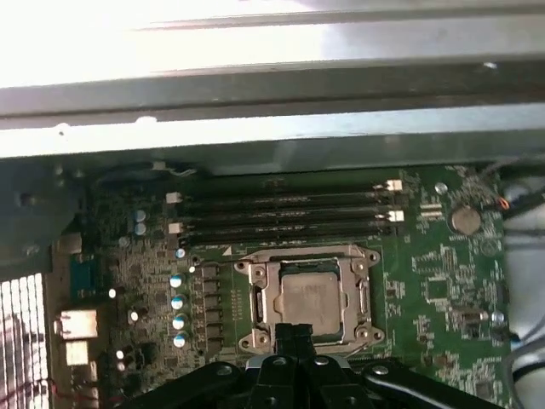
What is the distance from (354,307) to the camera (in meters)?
0.232

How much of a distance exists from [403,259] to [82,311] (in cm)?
21.6

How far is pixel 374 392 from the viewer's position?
0.346ft

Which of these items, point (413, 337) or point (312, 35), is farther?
point (312, 35)

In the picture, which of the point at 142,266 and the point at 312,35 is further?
the point at 312,35

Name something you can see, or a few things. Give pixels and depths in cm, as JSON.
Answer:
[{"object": "cpu cover", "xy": [255, 298], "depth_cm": 23.5}]

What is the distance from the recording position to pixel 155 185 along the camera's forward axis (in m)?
0.239

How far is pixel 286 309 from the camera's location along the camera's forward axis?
23.1 centimetres

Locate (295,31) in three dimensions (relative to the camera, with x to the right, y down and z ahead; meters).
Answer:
(0.020, -0.141, 0.267)

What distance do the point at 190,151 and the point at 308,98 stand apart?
0.354 ft

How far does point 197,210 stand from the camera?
0.237 metres

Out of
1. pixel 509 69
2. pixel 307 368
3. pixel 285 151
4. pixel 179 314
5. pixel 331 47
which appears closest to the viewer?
pixel 509 69

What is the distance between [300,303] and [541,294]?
188 mm

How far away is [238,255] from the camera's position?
239 mm

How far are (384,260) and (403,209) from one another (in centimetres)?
3.9

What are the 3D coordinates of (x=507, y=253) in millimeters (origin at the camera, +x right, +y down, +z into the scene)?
(181, 34, 255)

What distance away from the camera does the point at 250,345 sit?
23.6cm

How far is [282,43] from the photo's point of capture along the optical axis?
267 mm
